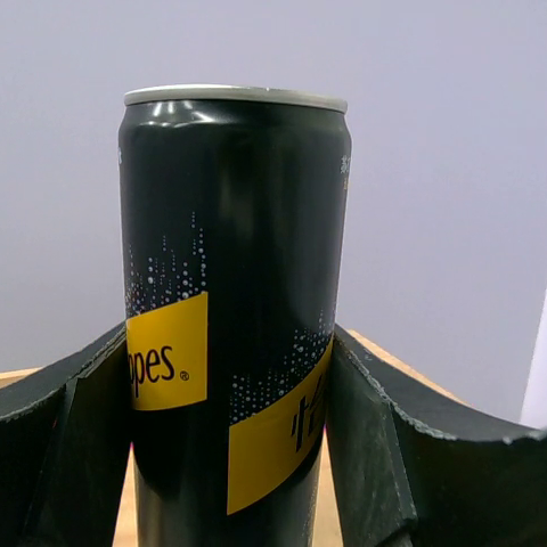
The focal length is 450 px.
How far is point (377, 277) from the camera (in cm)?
59.7
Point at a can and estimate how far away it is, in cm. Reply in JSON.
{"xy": [234, 173], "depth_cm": 9.2}
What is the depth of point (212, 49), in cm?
47.8
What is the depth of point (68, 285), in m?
0.496
